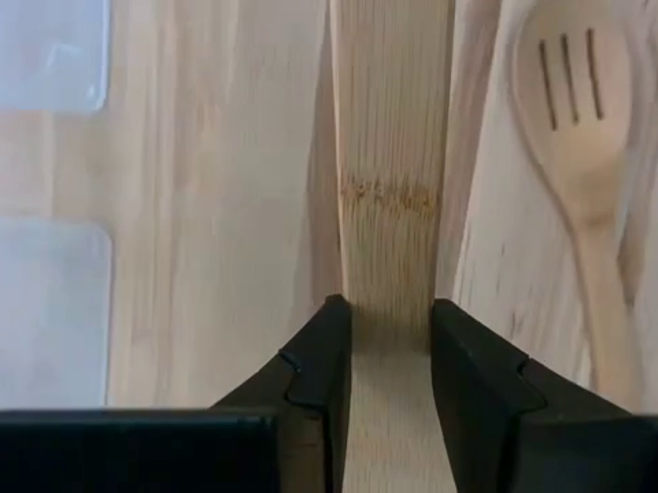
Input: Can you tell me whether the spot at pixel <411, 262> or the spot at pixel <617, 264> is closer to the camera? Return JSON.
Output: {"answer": "spot at pixel <411, 262>"}
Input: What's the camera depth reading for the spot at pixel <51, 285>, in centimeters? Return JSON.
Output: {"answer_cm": 25.3}
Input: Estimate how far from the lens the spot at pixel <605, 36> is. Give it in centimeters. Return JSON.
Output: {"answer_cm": 22.1}
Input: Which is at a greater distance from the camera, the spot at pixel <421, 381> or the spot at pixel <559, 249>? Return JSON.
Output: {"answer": "spot at pixel <559, 249>"}
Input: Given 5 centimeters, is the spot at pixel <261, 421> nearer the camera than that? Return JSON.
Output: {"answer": true}
